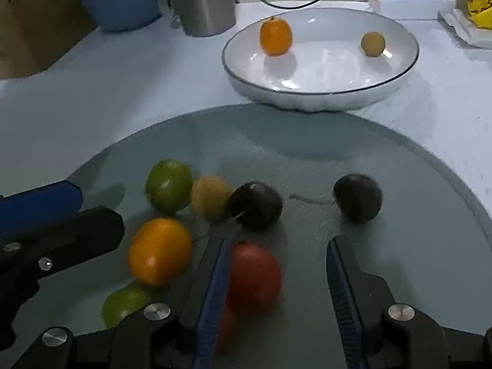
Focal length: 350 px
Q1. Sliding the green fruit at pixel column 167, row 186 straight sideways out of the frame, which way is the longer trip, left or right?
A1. right

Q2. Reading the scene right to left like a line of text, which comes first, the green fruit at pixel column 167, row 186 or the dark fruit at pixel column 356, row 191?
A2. the dark fruit

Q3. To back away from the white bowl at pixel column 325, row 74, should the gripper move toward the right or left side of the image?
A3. left

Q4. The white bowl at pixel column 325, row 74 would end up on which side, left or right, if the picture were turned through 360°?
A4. right

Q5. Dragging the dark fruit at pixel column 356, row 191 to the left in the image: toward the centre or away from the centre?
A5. toward the centre

